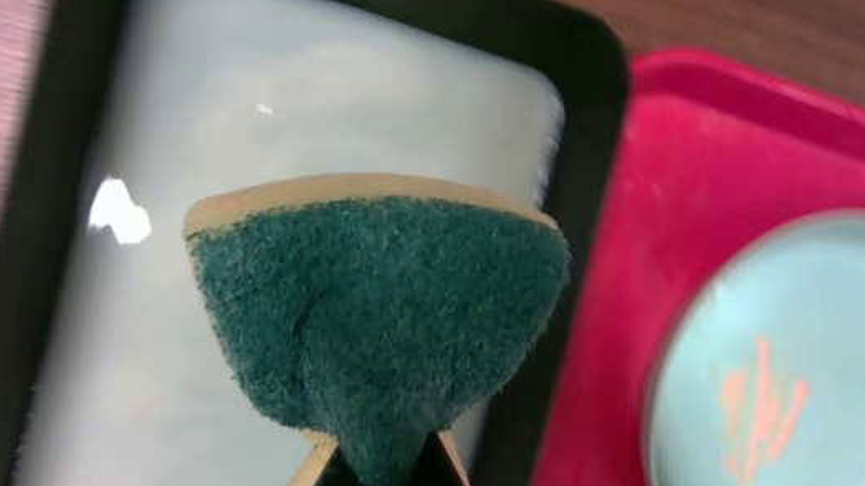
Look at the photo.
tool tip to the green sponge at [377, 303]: 30 millimetres
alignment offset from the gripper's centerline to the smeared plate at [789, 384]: 186 millimetres right; 85 millimetres down
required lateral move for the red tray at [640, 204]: Right
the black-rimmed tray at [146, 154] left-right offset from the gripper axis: 92 millimetres left
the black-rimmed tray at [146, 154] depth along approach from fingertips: 129 millimetres
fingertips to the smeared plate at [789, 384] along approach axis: 130 millimetres
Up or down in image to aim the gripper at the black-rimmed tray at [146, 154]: Up
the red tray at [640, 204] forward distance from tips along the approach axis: 152 millimetres
